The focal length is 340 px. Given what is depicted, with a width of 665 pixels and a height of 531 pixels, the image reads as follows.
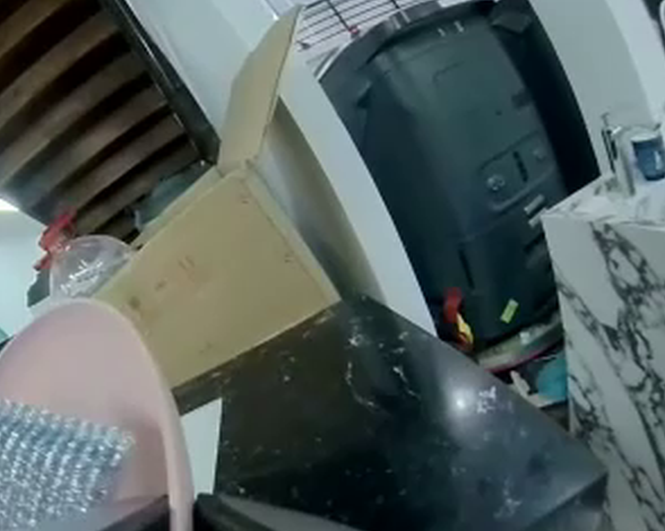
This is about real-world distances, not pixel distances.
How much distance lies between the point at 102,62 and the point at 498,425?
7.494 feet

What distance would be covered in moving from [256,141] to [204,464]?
19.00 inches

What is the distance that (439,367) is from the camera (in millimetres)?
355

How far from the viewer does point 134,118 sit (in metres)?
1.880

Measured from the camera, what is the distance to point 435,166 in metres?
0.958

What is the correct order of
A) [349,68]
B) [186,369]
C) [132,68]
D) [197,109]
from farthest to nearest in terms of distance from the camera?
[197,109] → [132,68] → [349,68] → [186,369]

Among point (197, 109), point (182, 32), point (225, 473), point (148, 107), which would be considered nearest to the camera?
point (225, 473)

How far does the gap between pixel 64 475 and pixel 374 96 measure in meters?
1.028

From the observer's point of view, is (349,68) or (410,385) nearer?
(410,385)

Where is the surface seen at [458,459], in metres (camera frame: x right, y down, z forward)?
(0.102, 0.137, 0.240)

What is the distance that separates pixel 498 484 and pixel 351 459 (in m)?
0.122

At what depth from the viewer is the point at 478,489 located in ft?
0.689

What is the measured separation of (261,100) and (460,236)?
0.656m

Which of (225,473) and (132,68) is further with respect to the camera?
(132,68)

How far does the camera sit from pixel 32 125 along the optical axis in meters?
1.476

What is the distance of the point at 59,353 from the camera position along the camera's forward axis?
0.143m

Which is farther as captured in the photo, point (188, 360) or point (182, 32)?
point (182, 32)

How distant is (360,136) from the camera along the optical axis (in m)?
0.995

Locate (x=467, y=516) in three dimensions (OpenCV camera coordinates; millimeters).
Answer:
(99, 152, 193)

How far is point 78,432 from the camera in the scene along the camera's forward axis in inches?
3.15

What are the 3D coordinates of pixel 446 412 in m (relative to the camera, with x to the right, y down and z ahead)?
(0.105, 0.121, 0.292)

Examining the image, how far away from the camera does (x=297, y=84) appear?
30.78 inches

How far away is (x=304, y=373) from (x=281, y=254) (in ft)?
0.721
